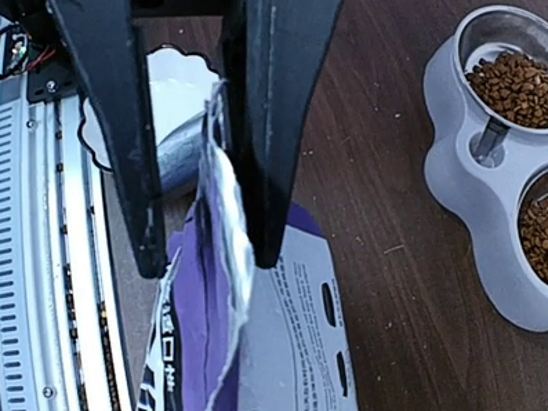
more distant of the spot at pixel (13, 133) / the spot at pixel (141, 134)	the spot at pixel (13, 133)
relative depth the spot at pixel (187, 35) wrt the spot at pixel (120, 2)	0.41 metres
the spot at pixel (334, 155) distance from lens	0.42 metres
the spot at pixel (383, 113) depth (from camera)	0.44 metres
